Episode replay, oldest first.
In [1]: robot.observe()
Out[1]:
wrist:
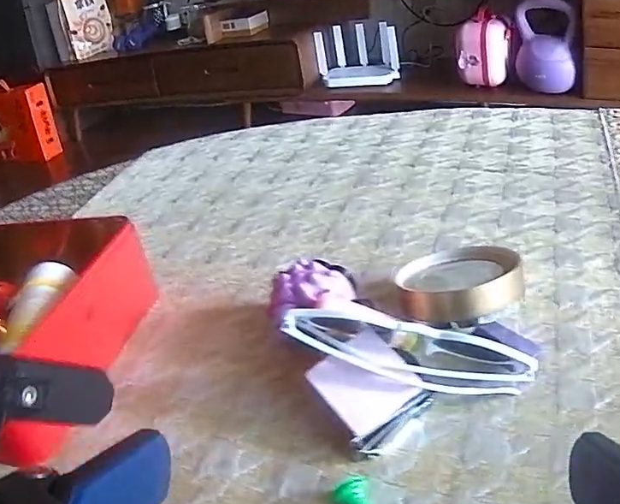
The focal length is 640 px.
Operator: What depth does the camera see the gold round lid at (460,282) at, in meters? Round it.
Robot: 0.37 metres
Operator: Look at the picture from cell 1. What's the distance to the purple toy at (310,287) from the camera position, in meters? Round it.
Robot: 0.36 metres
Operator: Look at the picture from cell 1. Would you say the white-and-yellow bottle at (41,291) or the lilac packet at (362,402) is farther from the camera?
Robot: the white-and-yellow bottle
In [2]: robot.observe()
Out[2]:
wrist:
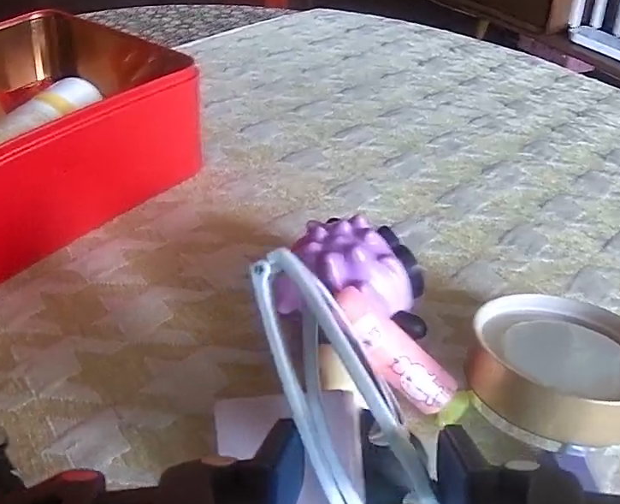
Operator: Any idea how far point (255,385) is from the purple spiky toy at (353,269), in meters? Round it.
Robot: 0.06 metres
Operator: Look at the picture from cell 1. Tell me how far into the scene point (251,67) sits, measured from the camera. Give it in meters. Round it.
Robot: 1.97 metres
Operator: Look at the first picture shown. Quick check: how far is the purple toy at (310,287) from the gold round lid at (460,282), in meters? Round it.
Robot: 0.09 metres
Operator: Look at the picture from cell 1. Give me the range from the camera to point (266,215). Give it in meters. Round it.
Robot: 0.54 metres
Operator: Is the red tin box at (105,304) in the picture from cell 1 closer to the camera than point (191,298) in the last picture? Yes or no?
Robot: no
